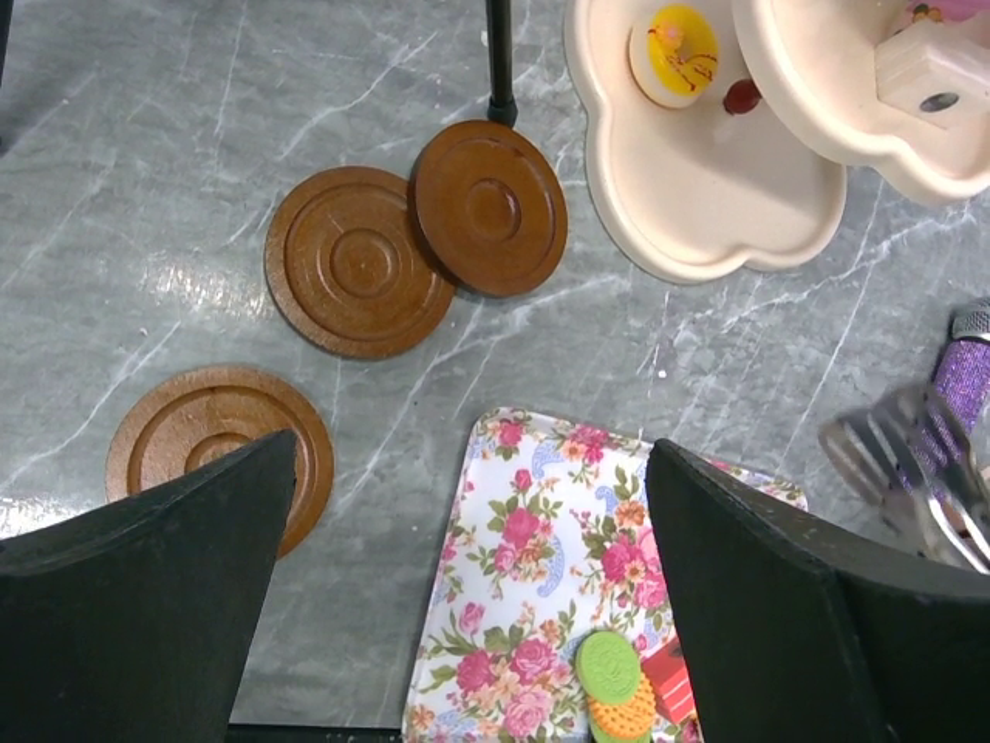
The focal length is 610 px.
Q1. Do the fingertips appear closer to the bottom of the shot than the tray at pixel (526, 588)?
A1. No

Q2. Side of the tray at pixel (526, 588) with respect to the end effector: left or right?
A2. Right

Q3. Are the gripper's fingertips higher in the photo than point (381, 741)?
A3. Yes

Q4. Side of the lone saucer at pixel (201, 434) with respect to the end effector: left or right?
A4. Left

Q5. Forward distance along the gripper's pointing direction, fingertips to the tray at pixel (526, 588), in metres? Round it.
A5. Around 0.06 m

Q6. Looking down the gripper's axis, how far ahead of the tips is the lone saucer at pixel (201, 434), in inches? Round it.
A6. Around 4 in

